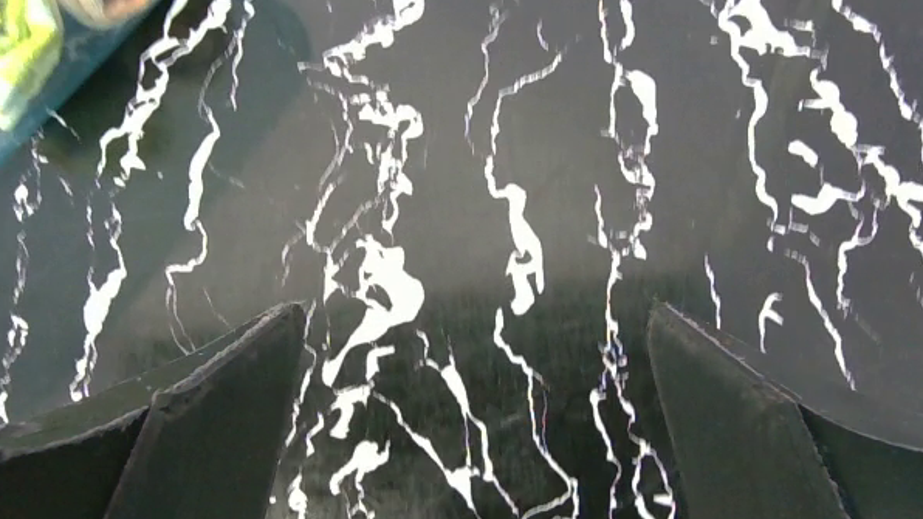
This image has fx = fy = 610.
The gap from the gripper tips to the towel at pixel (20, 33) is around 0.266 meters.
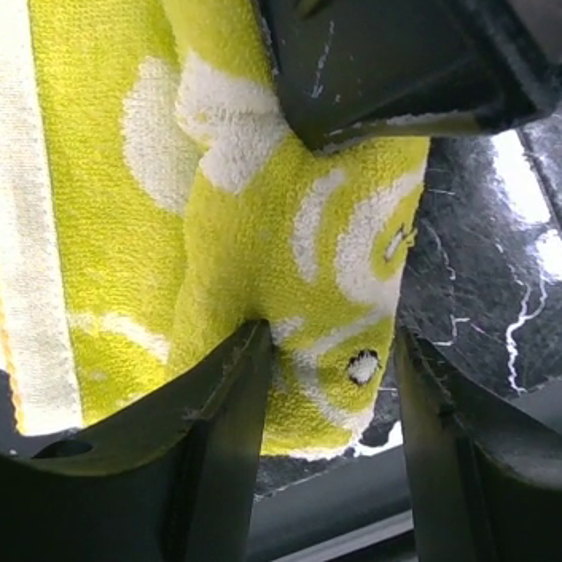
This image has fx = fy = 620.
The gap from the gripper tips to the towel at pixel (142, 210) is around 0.057 meters.
